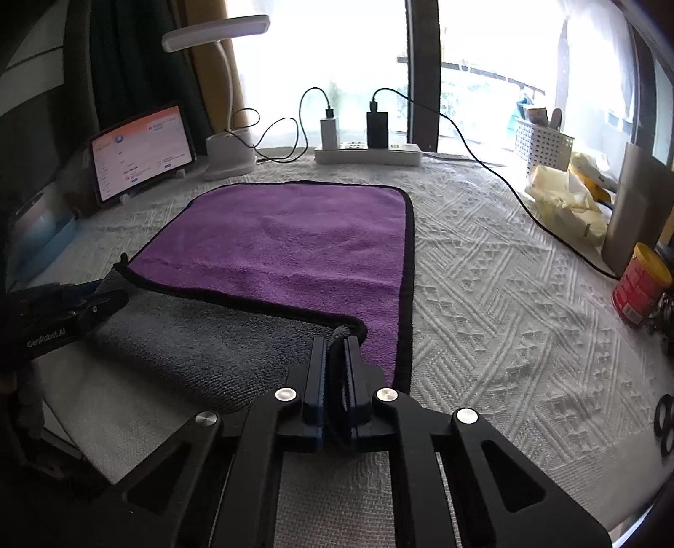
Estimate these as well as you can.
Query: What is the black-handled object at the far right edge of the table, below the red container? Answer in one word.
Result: Scissors
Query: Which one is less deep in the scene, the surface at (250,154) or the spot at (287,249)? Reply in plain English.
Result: Of the surface at (250,154) and the spot at (287,249), the camera is closer to the spot at (287,249).
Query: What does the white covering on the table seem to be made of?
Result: It seems to be made of textured, quilted fabric.
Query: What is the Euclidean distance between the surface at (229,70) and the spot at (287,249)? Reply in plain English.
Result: The spot at (287,249) lies at a distance from the surface at (229,70) of about 47.2 centimetres.
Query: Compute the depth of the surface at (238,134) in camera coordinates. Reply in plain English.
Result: The camera depth at the surface at (238,134) is 44.3 centimetres.
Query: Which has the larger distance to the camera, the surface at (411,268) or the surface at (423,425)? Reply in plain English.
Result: Of the surface at (411,268) and the surface at (423,425), the one with the larger depth is the surface at (411,268).
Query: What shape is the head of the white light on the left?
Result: It is a long, flat bar with rounded ends.
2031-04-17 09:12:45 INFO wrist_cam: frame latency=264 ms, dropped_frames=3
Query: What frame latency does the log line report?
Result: 264 ms
